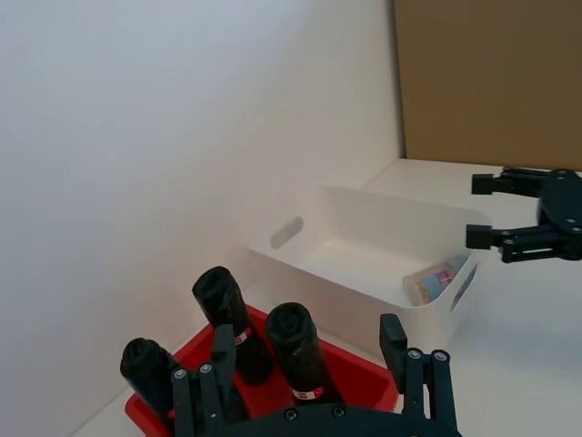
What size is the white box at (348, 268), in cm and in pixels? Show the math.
True size ~ 27.6 cm
Endpoints: (253, 252), (472, 290)
Size in the image = sqrt((472 - 253)**2 + (290 - 252)**2) = 222 px
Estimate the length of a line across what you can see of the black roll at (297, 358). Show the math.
True size ~ 3.7 cm
Endpoints: (280, 366), (321, 349)
Size in the image = sqrt((321 - 280)**2 + (366 - 349)**2) = 44 px
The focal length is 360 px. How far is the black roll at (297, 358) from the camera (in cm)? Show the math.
Distance = focal length * true size / size in the image = 360 * 3.7 / 44 = 30.3 cm
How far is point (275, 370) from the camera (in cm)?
44.4
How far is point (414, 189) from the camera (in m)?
0.762
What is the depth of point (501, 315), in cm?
44.8
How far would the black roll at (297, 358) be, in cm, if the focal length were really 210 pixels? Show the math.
Distance = focal length * true size / size in the image = 210 * 3.7 / 44 = 17.7 cm
